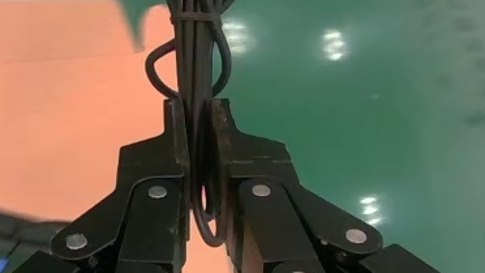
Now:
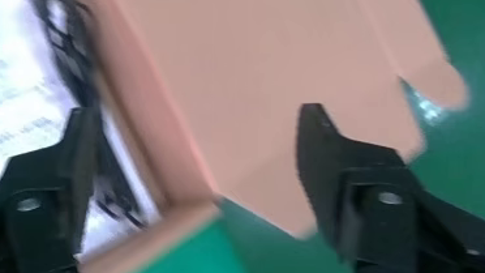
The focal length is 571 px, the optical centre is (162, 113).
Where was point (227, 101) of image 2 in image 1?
out of view
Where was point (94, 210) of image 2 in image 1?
out of view
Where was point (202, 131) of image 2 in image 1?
out of view
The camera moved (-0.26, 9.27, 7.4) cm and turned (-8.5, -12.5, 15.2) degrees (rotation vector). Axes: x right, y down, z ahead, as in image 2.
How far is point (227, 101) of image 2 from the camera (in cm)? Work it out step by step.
In image 1: out of view, so can't triangulate
Depth ≈ 34.9 cm
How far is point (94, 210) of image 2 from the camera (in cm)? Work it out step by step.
In image 1: out of view, so can't triangulate
Depth ≈ 34.8 cm
